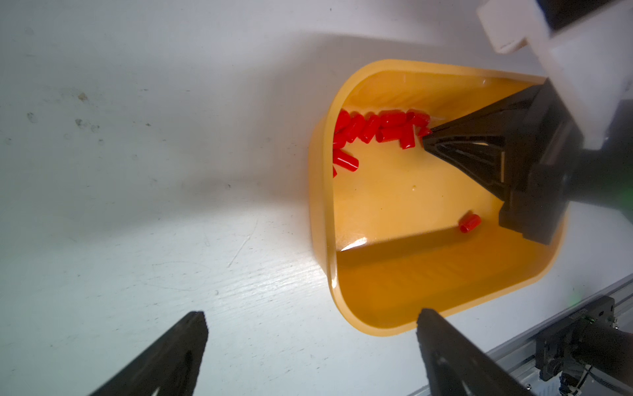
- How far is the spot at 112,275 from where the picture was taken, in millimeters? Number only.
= 148
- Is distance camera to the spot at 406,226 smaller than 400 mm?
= yep
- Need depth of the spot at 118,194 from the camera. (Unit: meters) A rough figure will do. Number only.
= 0.14
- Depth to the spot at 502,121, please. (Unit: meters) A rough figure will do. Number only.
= 0.15
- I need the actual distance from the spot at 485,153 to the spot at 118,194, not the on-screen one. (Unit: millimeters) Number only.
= 261
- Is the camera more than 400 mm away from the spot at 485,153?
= nope
